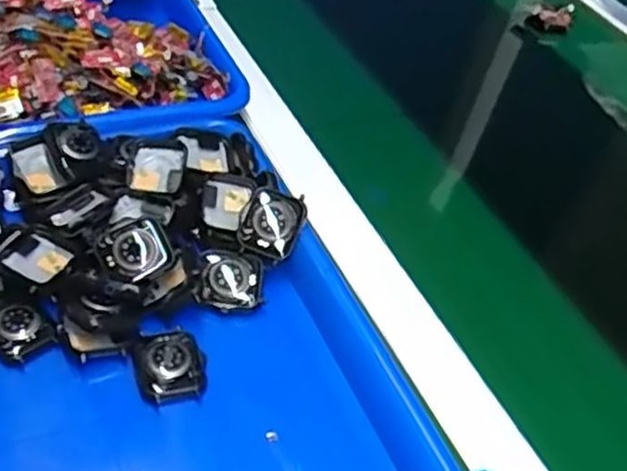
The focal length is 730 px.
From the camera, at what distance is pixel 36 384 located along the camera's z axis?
1.259 feet

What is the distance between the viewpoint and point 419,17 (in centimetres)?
91.3

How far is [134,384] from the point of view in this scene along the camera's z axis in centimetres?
38.9

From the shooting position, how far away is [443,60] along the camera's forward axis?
3.188ft

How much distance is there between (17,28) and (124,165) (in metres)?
0.143

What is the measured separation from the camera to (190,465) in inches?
14.27

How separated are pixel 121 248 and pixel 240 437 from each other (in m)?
0.126

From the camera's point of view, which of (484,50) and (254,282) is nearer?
(254,282)

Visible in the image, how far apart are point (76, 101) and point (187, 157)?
106mm

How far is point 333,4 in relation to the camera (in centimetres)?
82.6

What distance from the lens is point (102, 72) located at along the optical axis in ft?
1.732

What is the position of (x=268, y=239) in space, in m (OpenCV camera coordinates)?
(-0.028, 0.002, 0.449)

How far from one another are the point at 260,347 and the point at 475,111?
67.5cm

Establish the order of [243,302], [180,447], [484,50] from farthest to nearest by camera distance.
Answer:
[484,50]
[243,302]
[180,447]

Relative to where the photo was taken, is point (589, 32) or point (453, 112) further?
point (453, 112)

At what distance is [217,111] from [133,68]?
0.069m

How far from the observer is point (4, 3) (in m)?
0.536

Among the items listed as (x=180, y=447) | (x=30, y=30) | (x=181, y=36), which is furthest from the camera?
(x=181, y=36)

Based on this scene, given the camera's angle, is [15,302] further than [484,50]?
No

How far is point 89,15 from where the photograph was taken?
0.544 m

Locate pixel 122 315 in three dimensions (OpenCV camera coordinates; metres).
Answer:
(-0.108, 0.045, 0.401)

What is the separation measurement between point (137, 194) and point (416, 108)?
611 mm

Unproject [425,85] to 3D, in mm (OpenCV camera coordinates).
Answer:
(141, -192, 983)
